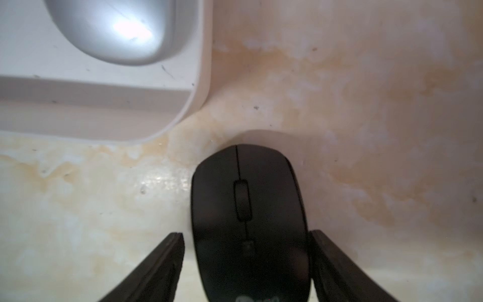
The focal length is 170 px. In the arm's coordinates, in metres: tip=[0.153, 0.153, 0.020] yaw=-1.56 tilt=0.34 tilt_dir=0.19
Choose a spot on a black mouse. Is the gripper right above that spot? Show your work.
Black mouse: at (250, 234)
Spot straight below the gripper: (242, 245)
Gap right in the picture ≈ 0.004 m
Gap up in the picture ≈ 0.015 m
Picture right, in the arm's axes = (cos(yaw), sin(yaw)) = (cos(-1.56), sin(-1.56)) = (0.011, -1.000)
Picture up, in the arm's axes = (-sin(yaw), cos(yaw)) = (1.000, 0.011)
Move = gap right · picture right + gap up · picture up = 0.004 · (0.011, -1.000) + 0.015 · (1.000, 0.011) = (0.015, -0.004) m
Target = tip + move = (0.153, 0.153) + (0.015, -0.004) = (0.168, 0.149) m
Length of the move = √(0.015² + (-0.004)²) = 0.016 m
Lined up (within 0.02 m)? 0.016 < 0.02, so yes
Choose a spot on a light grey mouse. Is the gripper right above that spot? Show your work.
Light grey mouse: at (123, 32)
Spot straight below the gripper: (242, 245)
Gap right in the picture ≈ -0.050 m
Gap up in the picture ≈ 0.099 m
Picture right, in the arm's axes = (cos(yaw), sin(yaw)) = (cos(-1.56), sin(-1.56)) = (0.011, -1.000)
Picture up, in the arm's axes = (-sin(yaw), cos(yaw)) = (1.000, 0.011)
Move = gap right · picture right + gap up · picture up = -0.050 · (0.011, -1.000) + 0.099 · (1.000, 0.011) = (0.098, 0.051) m
Target = tip + move = (0.153, 0.153) + (0.098, 0.051) = (0.251, 0.204) m
Length of the move = √(0.098² + 0.051²) = 0.110 m
Lined up (within 0.02 m)? 0.110 ≥ 0.02, so no
